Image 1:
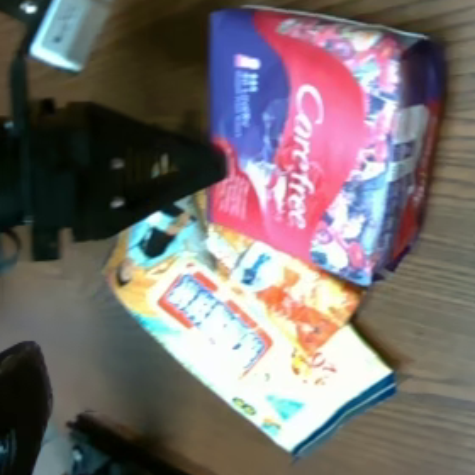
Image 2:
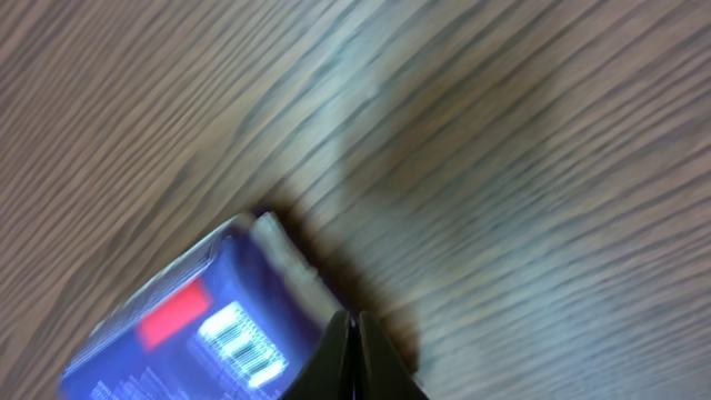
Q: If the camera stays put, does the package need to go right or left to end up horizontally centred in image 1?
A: Left.
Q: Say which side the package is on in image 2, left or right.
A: Left.
